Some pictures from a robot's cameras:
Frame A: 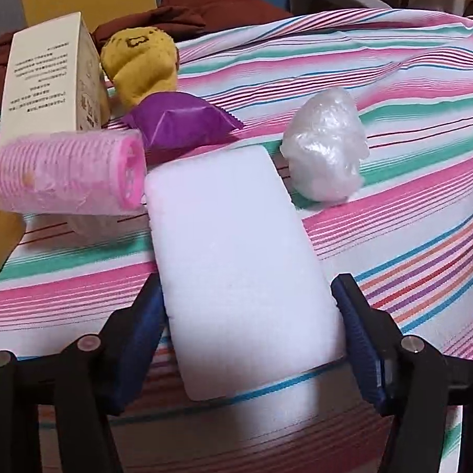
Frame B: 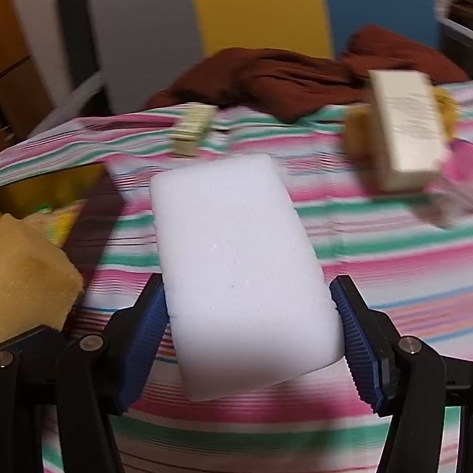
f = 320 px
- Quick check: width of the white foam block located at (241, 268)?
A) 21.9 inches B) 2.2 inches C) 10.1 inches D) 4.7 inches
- B
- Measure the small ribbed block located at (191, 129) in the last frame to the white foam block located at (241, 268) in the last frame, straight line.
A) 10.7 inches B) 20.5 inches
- A
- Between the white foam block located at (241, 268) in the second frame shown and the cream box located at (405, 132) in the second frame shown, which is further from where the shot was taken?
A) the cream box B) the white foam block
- A
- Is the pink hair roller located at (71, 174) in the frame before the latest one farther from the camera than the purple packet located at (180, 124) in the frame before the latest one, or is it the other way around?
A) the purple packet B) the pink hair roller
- A
